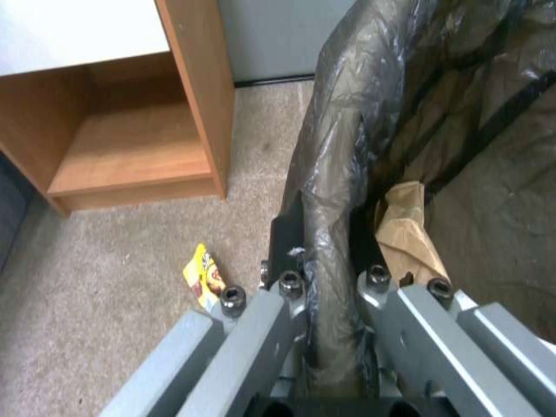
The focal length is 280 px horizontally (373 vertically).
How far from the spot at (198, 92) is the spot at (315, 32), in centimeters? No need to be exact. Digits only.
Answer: 38
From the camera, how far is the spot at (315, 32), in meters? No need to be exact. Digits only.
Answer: 0.74
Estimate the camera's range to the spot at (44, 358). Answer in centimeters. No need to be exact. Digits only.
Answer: 51
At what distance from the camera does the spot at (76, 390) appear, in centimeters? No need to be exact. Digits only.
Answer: 49
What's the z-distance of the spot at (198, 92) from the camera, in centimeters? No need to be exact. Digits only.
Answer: 51
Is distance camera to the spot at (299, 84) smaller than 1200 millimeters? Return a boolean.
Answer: true
